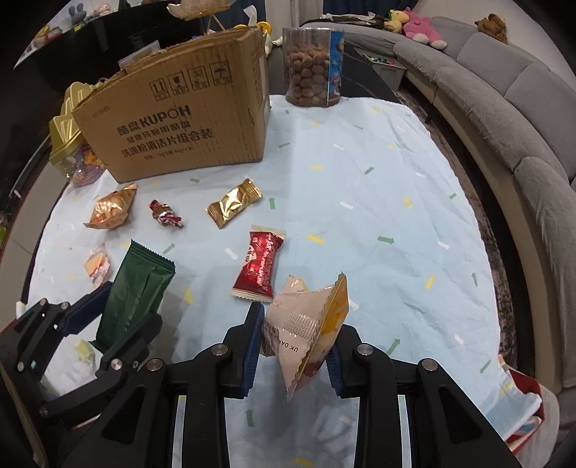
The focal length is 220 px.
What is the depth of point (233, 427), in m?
0.124
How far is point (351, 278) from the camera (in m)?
0.177
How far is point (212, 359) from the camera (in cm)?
7.1
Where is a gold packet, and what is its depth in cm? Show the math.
Position in the image: (244, 194)
Opposite edges: (212, 218), (255, 185)
Span in pixels = sqrt((255 - 212)^2 + (218 - 185)^2) = 54 px
True span: about 5.4 cm
Depth = focal length * true span / span in pixels = 220 * 5.4 / 54 = 22.0 cm
